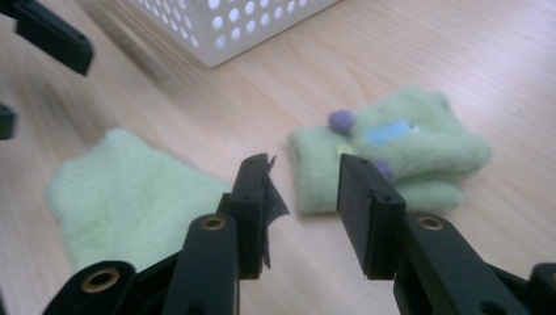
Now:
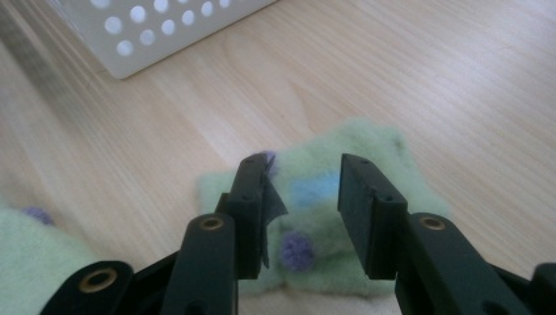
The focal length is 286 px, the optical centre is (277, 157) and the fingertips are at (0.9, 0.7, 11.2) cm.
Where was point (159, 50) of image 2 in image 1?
[241, 44]
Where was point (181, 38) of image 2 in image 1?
[258, 35]
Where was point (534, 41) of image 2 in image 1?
[549, 33]
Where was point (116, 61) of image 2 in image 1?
[212, 52]
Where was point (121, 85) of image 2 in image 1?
[212, 72]
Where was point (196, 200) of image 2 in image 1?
[285, 151]
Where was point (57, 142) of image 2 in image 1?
[170, 113]
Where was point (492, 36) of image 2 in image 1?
[511, 29]
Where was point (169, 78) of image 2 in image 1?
[249, 66]
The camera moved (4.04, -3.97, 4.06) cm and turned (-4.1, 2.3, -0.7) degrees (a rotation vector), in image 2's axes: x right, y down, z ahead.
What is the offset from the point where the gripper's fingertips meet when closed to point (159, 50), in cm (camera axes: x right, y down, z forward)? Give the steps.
Match in image 1: (241, 44)
Lens distortion: small
Corrected for the turn = (241, 44) rotated by (4.1, -2.3, 0.7) degrees = (229, 18)
Disparity in x = 229 - 159 = 70 px
Pixels from centre = 229 - 277 = -48 px
Depth = (focal length * move right - pixels from centre * move ahead) / disparity = (286 * 4.04 - (-48) * 4.06) / 70 = (1155.44 - (-194.88)) / 70 = 1350.32 / 70 = 19.3 cm
Right of the camera = (x - centre x) * depth / focal length = (159 - 277) * 19.3 / 286 = -8.0 cm
Down from the camera = (y - centre y) * depth / focal length = (50 - 157) * 19.3 / 286 = -7.2 cm
From the fingertips = (right, down, depth) - fingertips = (-8.0, -7.2, 19.3) - (0.9, 0.7, 11.2) = (-8.9, -7.9, 8.1) cm
Between the fingers? no
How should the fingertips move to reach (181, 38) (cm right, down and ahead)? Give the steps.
Match in image 1: (258, 35)
Lens distortion: small
Corrected for the turn = (258, 35) rotated by (4.1, -2.3, 0.7) degrees = (247, 9)
Disparity in x = 247 - 181 = 66 px
Pixels from centre = 247 - 277 = -30 px
Depth = (focal length * move right - pixels from centre * move ahead) / disparity = (286 * 4.04 - (-30) * 4.06) / 66 = (1155.44 - (-121.8)) / 66 = 1277.24 / 66 = 19.4 cm
Right of the camera = (x - centre x) * depth / focal length = (181 - 277) * 19.4 / 286 = -6.5 cm
Down from the camera = (y - centre y) * depth / focal length = (38 - 157) * 19.4 / 286 = -8.1 cm
From the fingertips = (right, down, depth) - fingertips = (-6.5, -8.1, 19.4) - (0.9, 0.7, 11.2) = (-7.4, -8.8, 8.2) cm
Between the fingers? no
